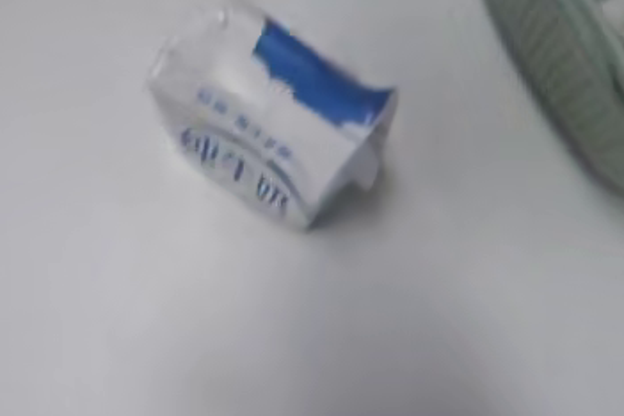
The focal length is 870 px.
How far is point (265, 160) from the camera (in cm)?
26.1
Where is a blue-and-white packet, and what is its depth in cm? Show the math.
Location: (271, 105)
Edges: (164, 48), (374, 181)
Size in pixels = √((374 - 164)² + (181 - 48)²) = 249 px
True size ≈ 7.3 cm
Distance from the camera = focal length × true size / size in pixels = 870 × 7.3 / 249 = 25.5 cm
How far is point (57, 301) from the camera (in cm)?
35.3
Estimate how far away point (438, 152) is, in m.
0.346
